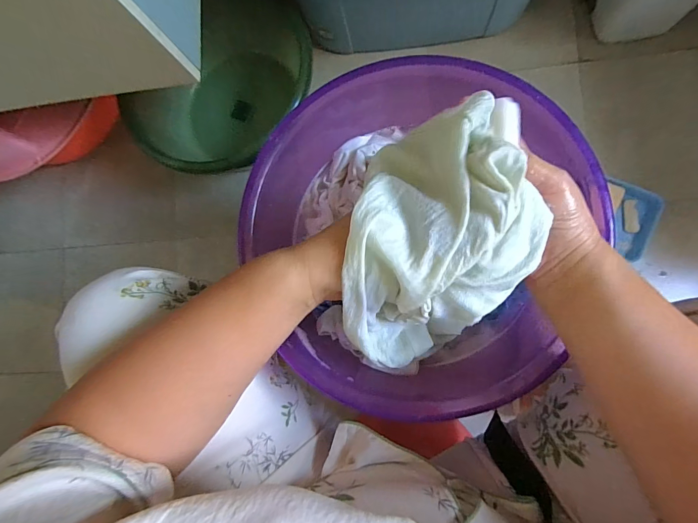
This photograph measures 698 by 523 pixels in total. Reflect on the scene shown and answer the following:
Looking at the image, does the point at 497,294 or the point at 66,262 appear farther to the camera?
the point at 66,262

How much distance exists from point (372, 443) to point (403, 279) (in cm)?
21.6

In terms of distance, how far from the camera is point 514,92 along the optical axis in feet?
1.127

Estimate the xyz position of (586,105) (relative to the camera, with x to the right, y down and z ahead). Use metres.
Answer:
(0.479, -0.315, 0.722)

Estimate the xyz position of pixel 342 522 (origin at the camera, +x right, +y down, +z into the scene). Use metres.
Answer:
(-0.004, 0.162, 0.222)

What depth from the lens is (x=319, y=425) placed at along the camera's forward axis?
0.421 metres

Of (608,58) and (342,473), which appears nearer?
(342,473)

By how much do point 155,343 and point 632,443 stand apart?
0.336m

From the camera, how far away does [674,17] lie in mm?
653

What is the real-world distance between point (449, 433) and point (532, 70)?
0.736 metres

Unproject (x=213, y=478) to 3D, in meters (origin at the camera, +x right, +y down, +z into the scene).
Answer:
(-0.122, 0.196, 0.323)

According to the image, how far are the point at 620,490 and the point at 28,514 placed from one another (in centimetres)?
39.2

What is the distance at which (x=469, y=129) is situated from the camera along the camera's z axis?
0.786 ft

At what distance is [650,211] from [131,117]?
3.380 feet

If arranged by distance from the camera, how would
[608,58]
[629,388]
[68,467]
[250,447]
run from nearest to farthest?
[68,467], [629,388], [250,447], [608,58]

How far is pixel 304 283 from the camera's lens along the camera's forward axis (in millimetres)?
255

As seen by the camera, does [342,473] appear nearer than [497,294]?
No

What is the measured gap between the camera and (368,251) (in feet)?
0.769

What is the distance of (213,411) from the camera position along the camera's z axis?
0.888 feet

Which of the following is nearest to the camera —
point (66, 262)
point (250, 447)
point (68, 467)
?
point (68, 467)

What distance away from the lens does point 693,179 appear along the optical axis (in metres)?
0.685

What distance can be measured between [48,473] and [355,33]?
31.53 inches

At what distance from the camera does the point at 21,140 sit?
2.386 ft
